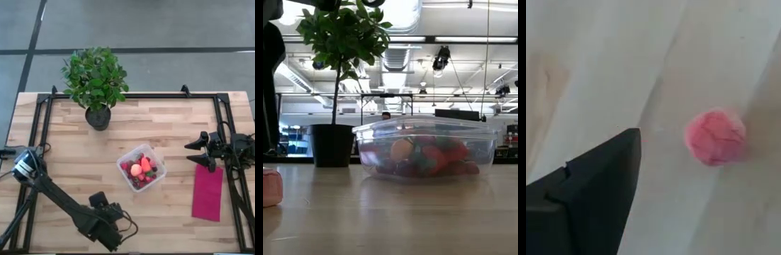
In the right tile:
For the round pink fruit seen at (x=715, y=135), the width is 2.9 cm.
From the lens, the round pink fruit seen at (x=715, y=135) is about 13.9 cm away.
